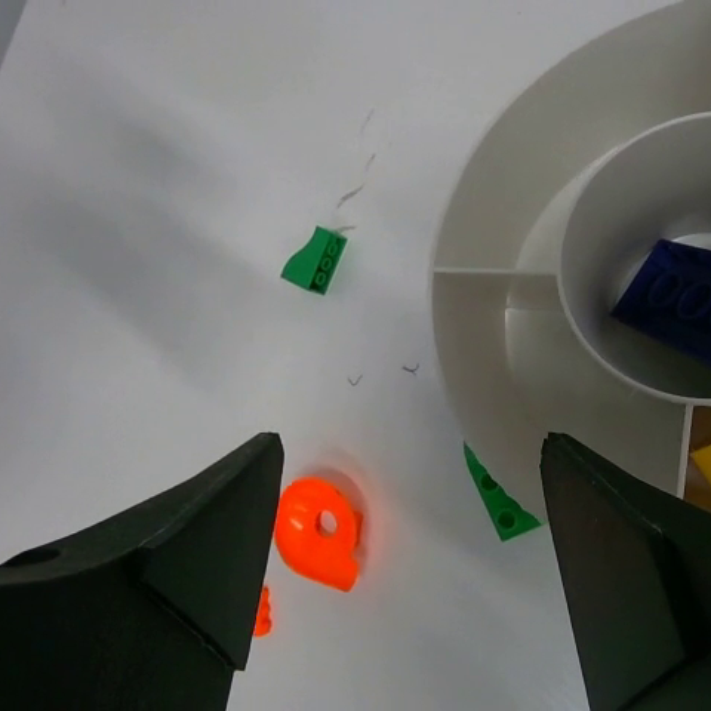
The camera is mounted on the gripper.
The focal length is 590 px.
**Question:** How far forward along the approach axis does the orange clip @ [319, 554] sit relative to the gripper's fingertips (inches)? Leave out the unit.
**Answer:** 1.3

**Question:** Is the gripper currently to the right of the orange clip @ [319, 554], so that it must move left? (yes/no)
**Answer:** yes

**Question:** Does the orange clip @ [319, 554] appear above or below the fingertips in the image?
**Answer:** below

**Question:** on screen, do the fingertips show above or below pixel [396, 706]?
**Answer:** above

